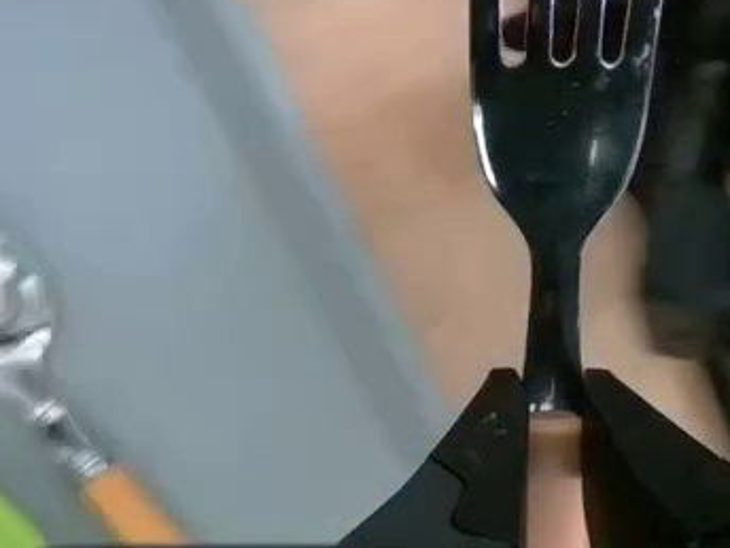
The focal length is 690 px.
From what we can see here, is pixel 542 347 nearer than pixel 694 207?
Yes

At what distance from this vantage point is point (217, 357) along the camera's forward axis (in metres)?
0.26

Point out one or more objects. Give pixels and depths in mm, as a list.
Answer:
- fork [571, 49]: 97 mm
- orange handle [552, 459]: 88 mm

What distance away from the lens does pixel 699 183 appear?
0.20m

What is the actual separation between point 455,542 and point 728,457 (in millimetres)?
437

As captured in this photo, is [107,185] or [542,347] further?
[107,185]

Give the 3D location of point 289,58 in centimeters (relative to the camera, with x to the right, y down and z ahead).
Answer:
(-2.9, -8.7, 28.9)

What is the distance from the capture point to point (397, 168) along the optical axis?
0.31 m

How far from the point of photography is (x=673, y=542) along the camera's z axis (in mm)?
55

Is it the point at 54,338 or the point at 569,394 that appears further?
the point at 54,338

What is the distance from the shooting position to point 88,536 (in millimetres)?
238

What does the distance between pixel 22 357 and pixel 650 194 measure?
7.90 inches

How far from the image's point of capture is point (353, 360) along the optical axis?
292 mm

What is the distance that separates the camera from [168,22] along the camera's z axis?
0.863ft

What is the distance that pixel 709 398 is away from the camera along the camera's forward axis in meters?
0.41

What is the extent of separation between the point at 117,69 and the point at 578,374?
0.701ft

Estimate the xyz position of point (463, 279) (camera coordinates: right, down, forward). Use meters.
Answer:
(0.048, 0.003, 0.326)

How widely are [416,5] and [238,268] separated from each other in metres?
0.15
